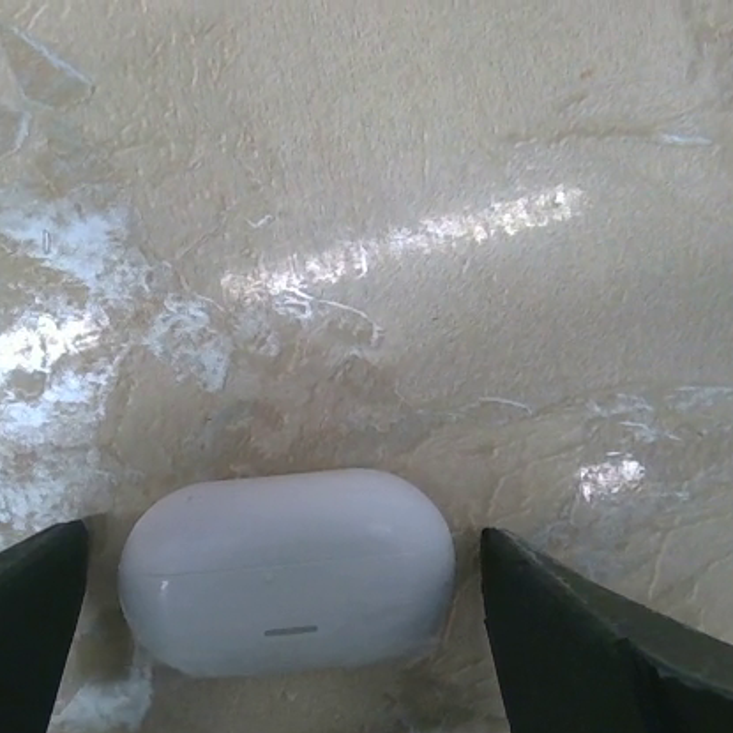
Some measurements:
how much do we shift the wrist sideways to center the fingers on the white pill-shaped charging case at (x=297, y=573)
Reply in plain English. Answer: Looks like 4mm right.
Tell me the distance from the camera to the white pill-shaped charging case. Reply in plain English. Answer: The depth is 130mm.
